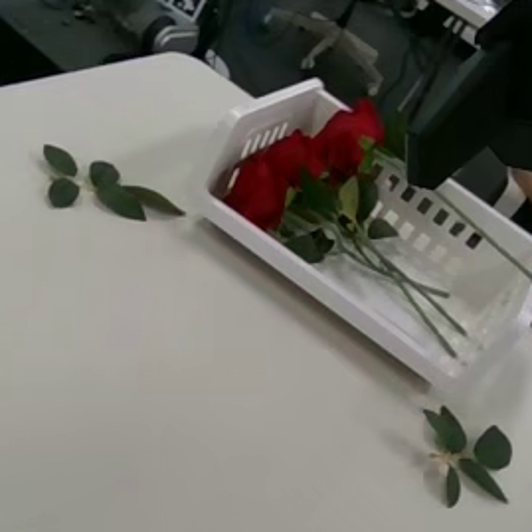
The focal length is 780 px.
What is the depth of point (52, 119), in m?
0.858
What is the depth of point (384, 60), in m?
4.161
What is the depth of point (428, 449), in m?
0.733
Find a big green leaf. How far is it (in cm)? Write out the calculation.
Location: (445, 426)
Endpoints: (439, 412), (458, 451)
Span in the image = √((458 - 439)² + (451 - 412)²) = 43 px
Real span ≈ 4.1 cm
Distance = focal length × real span / span in the image = 780 × 4.1 / 43 = 74.4 cm
